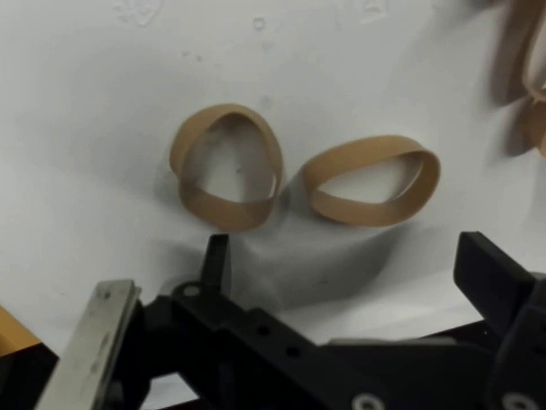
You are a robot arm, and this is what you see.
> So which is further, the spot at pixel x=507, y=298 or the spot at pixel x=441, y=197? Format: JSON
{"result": "spot at pixel x=441, y=197"}
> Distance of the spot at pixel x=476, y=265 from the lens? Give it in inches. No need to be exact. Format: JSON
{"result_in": 6}
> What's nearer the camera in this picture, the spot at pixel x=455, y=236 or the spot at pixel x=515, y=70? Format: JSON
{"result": "spot at pixel x=515, y=70"}
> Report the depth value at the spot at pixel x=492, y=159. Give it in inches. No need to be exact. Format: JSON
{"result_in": 6}
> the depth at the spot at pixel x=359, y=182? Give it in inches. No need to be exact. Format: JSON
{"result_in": 6}
